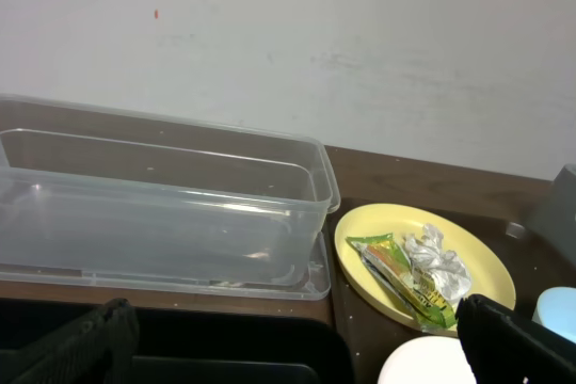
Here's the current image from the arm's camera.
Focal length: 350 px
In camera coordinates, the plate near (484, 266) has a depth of 14.6 inches.
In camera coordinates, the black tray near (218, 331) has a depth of 9.4 inches.
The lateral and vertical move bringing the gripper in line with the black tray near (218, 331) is 2.1 inches to the left and 4.7 inches down.
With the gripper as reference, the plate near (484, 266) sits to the right.
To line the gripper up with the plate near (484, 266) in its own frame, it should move 8.1 inches to the right and 6.4 inches down.
